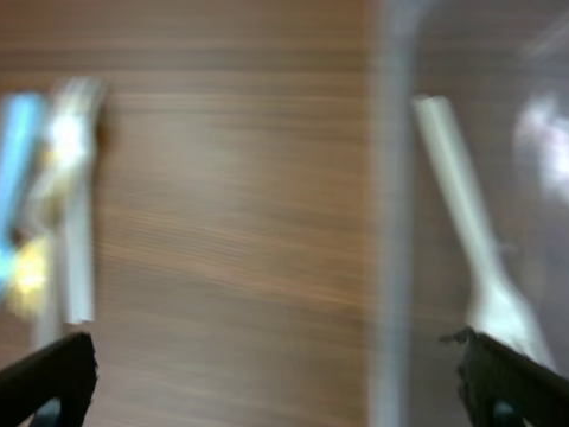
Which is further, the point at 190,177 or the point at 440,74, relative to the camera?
the point at 190,177

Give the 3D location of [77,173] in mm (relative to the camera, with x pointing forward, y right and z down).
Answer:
(263, -143, -27)

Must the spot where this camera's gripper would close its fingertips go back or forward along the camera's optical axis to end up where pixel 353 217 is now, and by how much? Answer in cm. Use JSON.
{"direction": "forward", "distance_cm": 13.2}

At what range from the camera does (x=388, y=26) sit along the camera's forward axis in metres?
0.219

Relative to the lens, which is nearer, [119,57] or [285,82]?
[285,82]

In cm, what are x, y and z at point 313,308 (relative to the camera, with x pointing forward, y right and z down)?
(23.4, 1.8, 5.8)

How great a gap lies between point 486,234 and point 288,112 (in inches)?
5.21

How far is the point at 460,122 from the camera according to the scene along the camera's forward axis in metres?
0.212

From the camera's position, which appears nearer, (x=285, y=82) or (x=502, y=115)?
(x=502, y=115)

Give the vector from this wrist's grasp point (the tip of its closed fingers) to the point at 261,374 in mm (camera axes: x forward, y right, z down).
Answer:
(147, -13, 68)

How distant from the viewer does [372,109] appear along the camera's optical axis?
8.76 inches

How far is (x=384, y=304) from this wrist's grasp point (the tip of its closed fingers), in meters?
0.144

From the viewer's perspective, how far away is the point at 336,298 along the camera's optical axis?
0.758 feet

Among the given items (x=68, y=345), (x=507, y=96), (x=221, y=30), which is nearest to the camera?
(x=68, y=345)

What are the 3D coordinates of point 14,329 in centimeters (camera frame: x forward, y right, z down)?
(28.1, -20.1, 8.6)

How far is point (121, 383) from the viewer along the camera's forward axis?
10.40 inches

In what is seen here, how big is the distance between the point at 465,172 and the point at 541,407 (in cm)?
16.5

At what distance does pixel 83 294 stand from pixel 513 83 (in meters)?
0.299

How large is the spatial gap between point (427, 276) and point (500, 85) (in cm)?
11.1

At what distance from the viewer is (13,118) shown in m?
0.275

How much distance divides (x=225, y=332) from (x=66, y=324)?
12.0 centimetres

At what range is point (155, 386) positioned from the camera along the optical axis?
258 mm

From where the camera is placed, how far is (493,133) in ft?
0.684

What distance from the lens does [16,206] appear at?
0.275 metres

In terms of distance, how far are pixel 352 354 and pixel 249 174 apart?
0.125 meters

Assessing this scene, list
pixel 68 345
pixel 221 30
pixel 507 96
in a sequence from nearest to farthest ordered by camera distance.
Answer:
1. pixel 68 345
2. pixel 507 96
3. pixel 221 30

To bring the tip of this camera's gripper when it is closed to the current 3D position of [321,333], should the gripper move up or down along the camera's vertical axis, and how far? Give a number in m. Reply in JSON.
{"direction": "down", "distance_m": 0.039}
